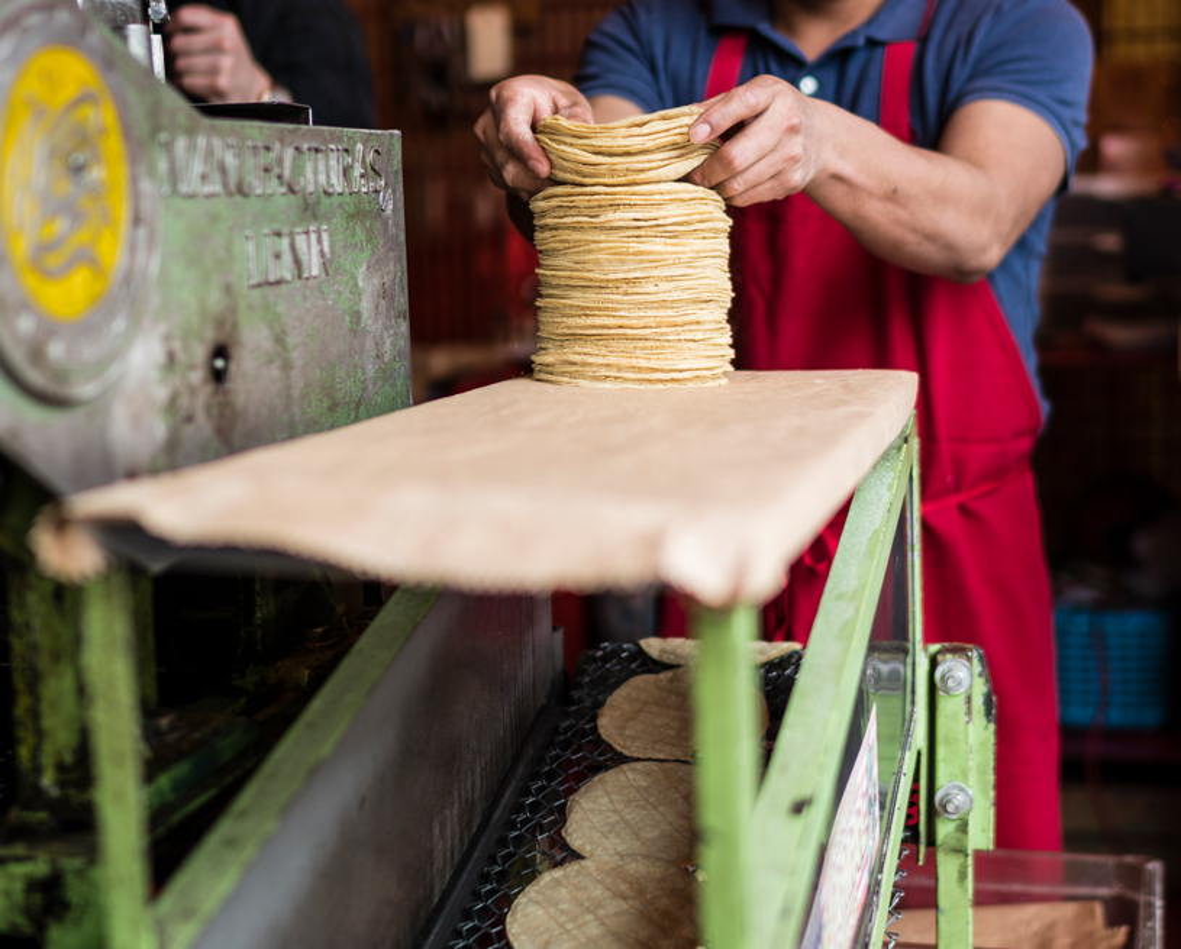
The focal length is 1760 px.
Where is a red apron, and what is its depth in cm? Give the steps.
Pixel: (955, 432)
Edge pixels: (741, 38), (1060, 843)
Span in the image = √((1060 − 741)² + (843 − 38)²) = 866 px
True span ≈ 77.2 cm
Depth = focal length × true span ÷ span in the image = 1760 × 77.2 ÷ 866 = 156.9 cm
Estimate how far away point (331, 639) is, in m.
1.107
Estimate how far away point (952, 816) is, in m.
1.265
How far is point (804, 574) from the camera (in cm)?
155.2
